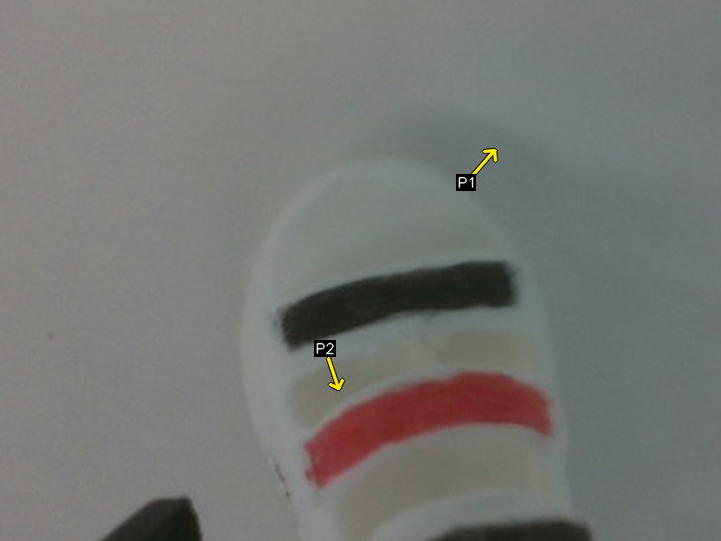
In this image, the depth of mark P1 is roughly 211 mm.
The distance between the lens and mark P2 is 168 mm.
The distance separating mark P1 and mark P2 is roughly 71 mm.
